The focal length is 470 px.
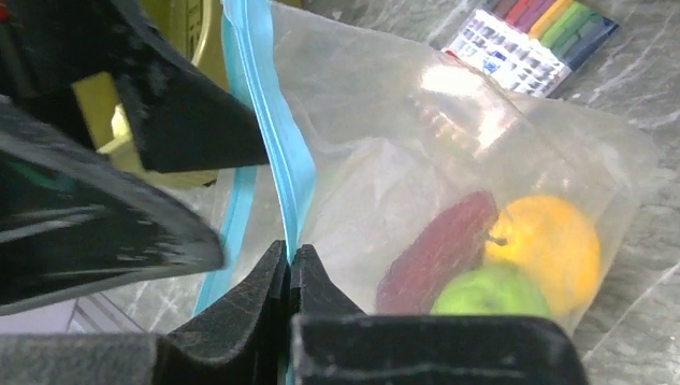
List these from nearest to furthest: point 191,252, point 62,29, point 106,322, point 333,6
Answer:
point 191,252, point 62,29, point 333,6, point 106,322

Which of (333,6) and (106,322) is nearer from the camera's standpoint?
(333,6)

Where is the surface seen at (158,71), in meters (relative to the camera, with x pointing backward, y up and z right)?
(-0.202, 0.054, -0.081)

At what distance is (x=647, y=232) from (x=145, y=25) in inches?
12.45

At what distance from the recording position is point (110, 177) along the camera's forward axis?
12.4 centimetres

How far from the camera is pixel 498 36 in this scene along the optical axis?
38.1 centimetres

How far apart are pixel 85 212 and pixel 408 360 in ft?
0.40

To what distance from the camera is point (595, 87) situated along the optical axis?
1.125 ft

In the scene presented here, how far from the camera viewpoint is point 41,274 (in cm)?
13.7

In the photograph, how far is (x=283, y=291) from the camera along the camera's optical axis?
11.1 cm

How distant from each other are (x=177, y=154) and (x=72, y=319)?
0.64 meters

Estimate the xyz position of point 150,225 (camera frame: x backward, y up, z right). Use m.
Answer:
(-0.129, -0.009, -0.054)

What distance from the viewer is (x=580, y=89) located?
1.143 ft

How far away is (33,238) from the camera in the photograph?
133 mm

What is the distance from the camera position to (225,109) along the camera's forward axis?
20.6 centimetres

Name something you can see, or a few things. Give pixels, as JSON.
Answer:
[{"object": "teal zipper", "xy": [261, 80]}]

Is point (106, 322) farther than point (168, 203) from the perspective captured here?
Yes

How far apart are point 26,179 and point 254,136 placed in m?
0.10
